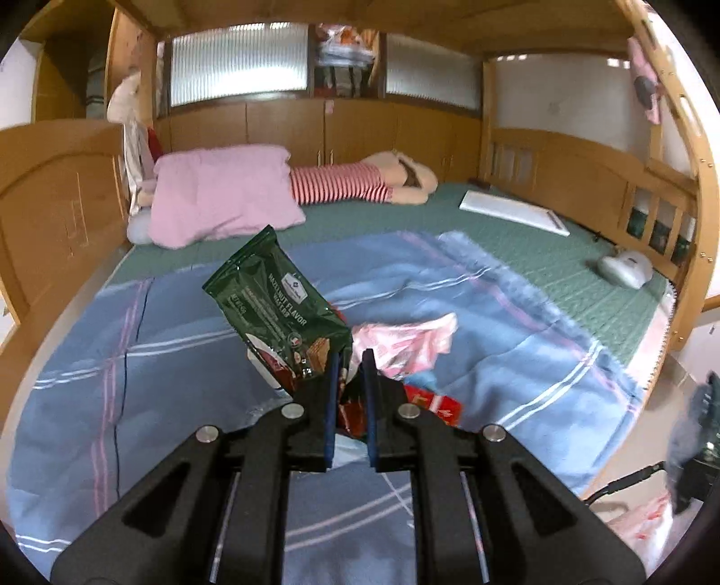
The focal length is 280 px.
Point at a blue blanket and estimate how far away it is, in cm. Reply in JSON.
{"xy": [180, 396], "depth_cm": 28.3}
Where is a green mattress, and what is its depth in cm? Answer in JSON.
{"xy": [563, 252], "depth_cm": 70.6}
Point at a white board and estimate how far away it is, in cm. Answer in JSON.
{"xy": [513, 212], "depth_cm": 105.0}
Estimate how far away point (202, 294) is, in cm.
47.9
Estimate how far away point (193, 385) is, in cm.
30.1
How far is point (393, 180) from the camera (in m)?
1.068
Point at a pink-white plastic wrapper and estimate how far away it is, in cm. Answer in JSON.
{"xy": [405, 344], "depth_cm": 29.3}
